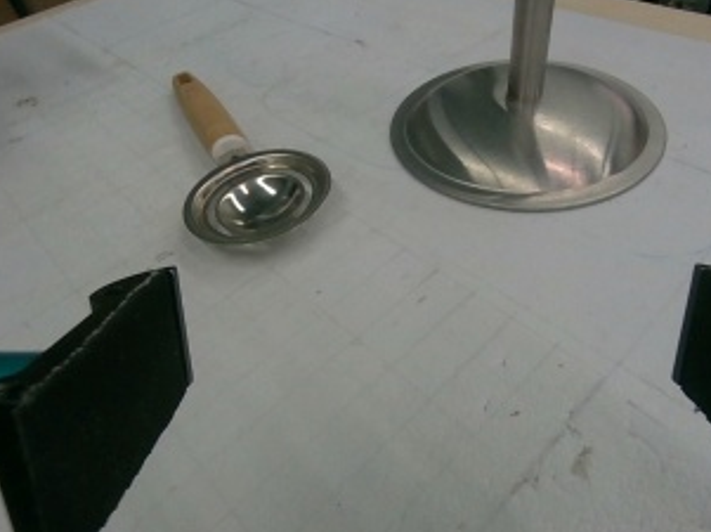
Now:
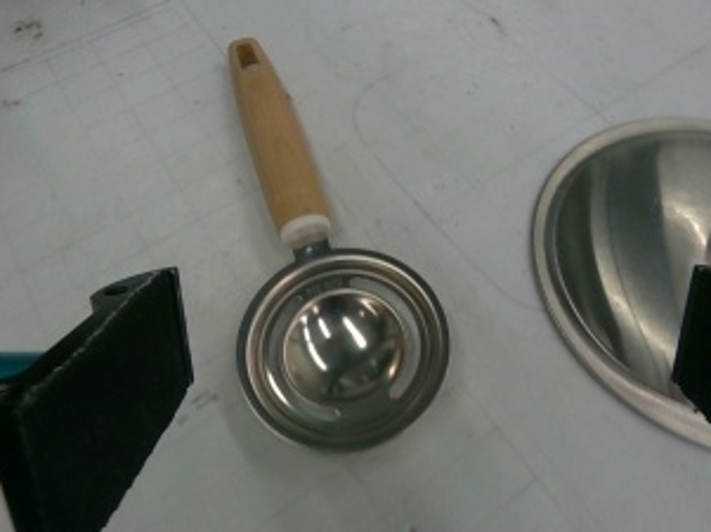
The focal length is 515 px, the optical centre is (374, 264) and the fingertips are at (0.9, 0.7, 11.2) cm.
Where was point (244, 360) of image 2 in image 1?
[189, 220]
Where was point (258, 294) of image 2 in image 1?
[196, 186]
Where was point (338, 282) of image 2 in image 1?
[254, 172]
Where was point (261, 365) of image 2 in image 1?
[202, 220]
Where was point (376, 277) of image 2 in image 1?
[280, 164]
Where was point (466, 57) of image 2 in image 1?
[340, 61]
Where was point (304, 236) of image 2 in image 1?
[228, 151]
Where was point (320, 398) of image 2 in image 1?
[243, 226]
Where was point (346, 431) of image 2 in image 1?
[261, 236]
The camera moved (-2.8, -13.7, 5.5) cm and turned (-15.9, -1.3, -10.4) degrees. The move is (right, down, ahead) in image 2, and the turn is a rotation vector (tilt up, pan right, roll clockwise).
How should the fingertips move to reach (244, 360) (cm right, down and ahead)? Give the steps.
Match in image 1: (189, 220)
Lens distortion: small
Corrected for the turn = (189, 220) rotated by (15.9, 1.3, 10.4) degrees = (214, 35)
Disparity in y = 35 − 360 = -325 px
Pixels from centre = 35 − 264 = -229 px
Depth = (focal length × move down − pixels from centre × move ahead) ÷ disparity = (515 × (-13.7) − (-229) × 5.5) ÷ (-325) = (-7055.5 − (-1259.5)) ÷ (-325) = -5796 ÷ (-325) = 17.8 cm
Right of the camera = (x − centre x) × depth ÷ focal length = (244 − 374) × 17.8 ÷ 515 = -4.5 cm
Down from the camera = (y − centre y) × depth ÷ focal length = (360 − 264) × 17.8 ÷ 515 = 3.3 cm
Offset = (right, down, depth) − fingertips = (-4.5, 3.3, 17.8) − (0.9, 0.7, 11.2) = (-5.4, 2.6, 6.6) cm
Between the fingers? no
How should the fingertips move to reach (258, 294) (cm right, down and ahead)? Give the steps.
Match in image 1: (196, 186)
Lens distortion: small
Corrected for the turn = (196, 186) rotated by (15.9, 1.3, 10.4) degrees = (225, -3)
Disparity in y = -3 − 294 = -297 px
Pixels from centre = -3 − 264 = -267 px
Depth = (focal length × move down − pixels from centre × move ahead) ÷ disparity = (515 × (-13.7) − (-267) × 5.5) ÷ (-297) = (-7055.5 − (-1468.5)) ÷ (-297) = -5587 ÷ (-297) = 18.8 cm
Right of the camera = (x − centre x) × depth ÷ focal length = (258 − 374) × 18.8 ÷ 515 = -4.2 cm
Down from the camera = (y − centre y) × depth ÷ focal length = (294 − 264) × 18.8 ÷ 515 = 1.1 cm
Offset = (right, down, depth) − fingertips = (-4.2, 1.1, 18.8) − (0.9, 0.7, 11.2) = (-5.1, 0.4, 7.6) cm
Between the fingers? no
